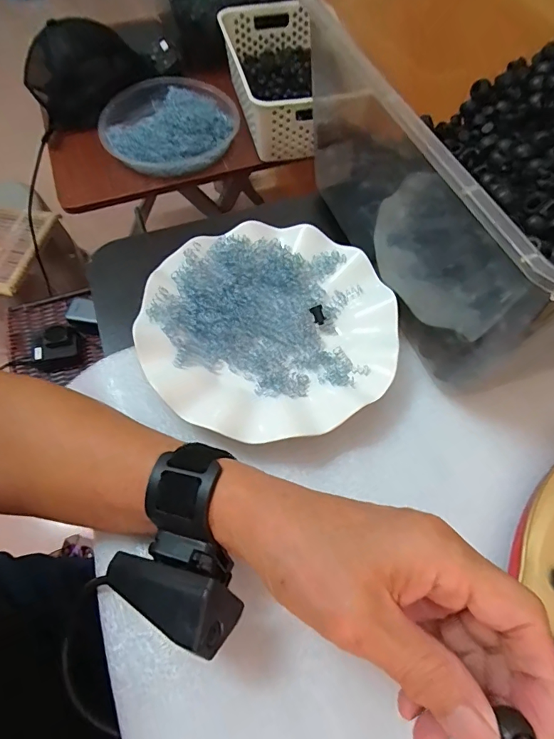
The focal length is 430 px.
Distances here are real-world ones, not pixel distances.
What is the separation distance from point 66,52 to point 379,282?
783 millimetres

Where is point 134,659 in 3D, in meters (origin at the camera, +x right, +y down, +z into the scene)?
(-0.079, 0.160, 0.239)

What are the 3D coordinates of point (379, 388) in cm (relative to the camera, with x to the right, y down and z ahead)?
(6.8, 1.2, 28.7)

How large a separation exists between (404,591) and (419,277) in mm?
239

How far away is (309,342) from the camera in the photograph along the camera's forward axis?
1.055ft

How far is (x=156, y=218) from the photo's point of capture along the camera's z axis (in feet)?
2.624

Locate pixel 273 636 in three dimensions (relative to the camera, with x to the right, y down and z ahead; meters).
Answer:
(-0.002, 0.148, 0.240)

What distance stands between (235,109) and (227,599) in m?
0.797

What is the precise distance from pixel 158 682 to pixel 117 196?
70.7 centimetres

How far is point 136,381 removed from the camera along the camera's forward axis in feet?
1.032

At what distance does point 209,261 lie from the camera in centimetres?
34.0

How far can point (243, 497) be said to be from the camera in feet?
0.680

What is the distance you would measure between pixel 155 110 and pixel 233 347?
0.692 m

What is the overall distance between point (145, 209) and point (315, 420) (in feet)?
2.128

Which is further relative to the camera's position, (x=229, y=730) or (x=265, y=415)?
(x=265, y=415)

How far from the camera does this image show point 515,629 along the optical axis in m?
0.159

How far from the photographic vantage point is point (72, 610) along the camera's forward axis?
1.279ft

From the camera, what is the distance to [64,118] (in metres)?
0.777

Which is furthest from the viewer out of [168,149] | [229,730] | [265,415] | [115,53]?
[115,53]

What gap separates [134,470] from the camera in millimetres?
228

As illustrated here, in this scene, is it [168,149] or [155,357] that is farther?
[168,149]

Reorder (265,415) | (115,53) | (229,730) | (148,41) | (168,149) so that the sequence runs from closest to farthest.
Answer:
1. (229,730)
2. (265,415)
3. (168,149)
4. (115,53)
5. (148,41)
